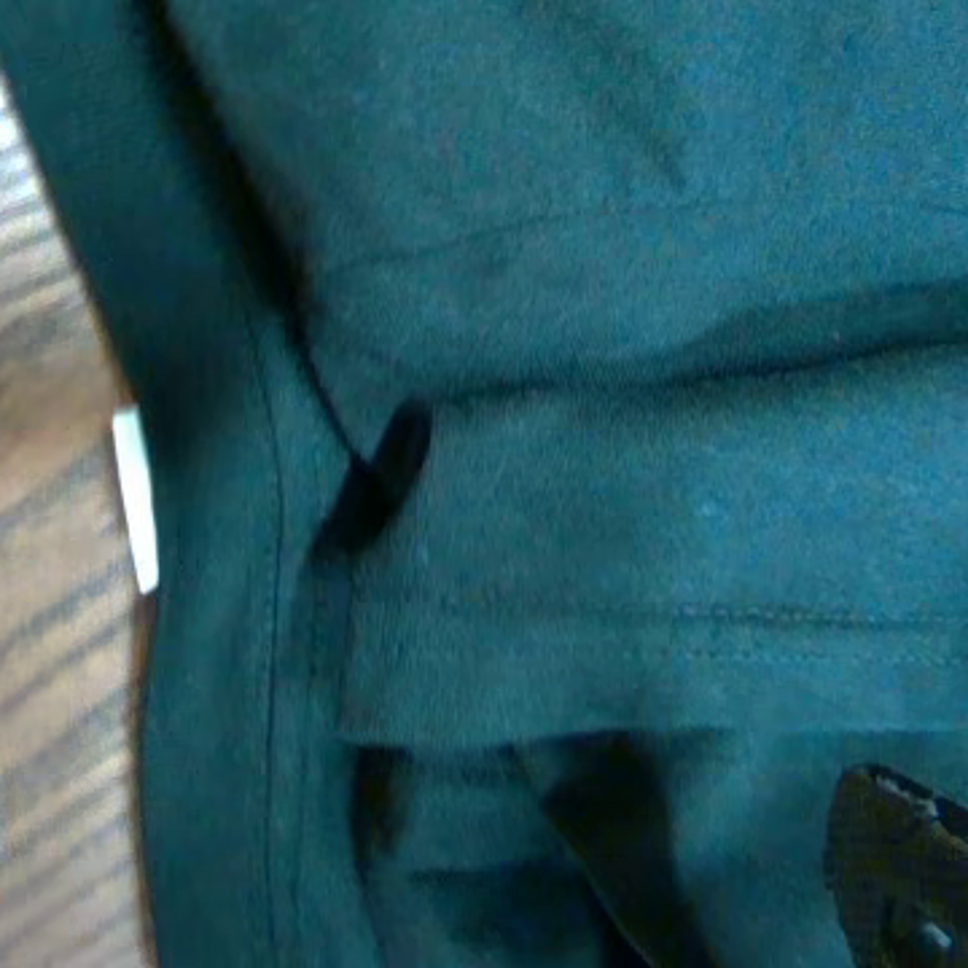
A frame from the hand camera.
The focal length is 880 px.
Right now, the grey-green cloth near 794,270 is 4.0 inches from the gripper tips.
